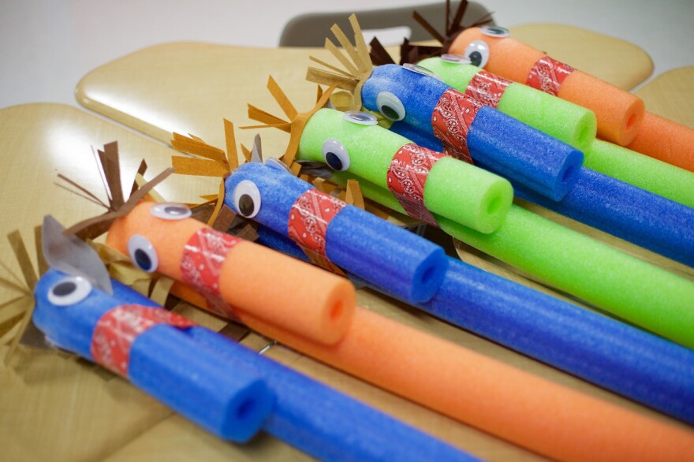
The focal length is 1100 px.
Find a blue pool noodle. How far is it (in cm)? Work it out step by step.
Location: (221, 367)
Edges: (38, 304), (473, 459)
Size in the image = sqrt((473 - 38)**2 + (459 - 304)**2) = 462 px
True size ~ 39.0 cm
Depth = focal length * true size / size in the image = 1100 * 39.0 / 462 = 92.9 cm
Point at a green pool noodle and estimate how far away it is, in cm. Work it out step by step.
Location: (440, 184)
Edges: (306, 124), (506, 211)
Size in the image = sqrt((506 - 306)**2 + (211 - 124)**2) = 218 px
True size ~ 21.3 cm
Depth = focal length * true size / size in the image = 1100 * 21.3 / 218 = 107.5 cm
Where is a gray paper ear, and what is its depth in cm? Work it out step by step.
Location: (73, 255)
Edges: (42, 229), (113, 290)
Size in the image = sqrt((113 - 42)**2 + (290 - 229)**2) = 94 px
True size ~ 8.6 cm
Depth = focal length * true size / size in the image = 1100 * 8.6 / 94 = 100.6 cm
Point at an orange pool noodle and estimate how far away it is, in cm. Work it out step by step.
Location: (251, 278)
Edges: (116, 221), (350, 318)
Size in the image = sqrt((350 - 116)**2 + (318 - 221)**2) = 253 px
True size ~ 22.4 cm
Depth = focal length * true size / size in the image = 1100 * 22.4 / 253 = 97.4 cm
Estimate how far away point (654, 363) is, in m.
0.96
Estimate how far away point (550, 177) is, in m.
1.08
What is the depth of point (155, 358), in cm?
92.5
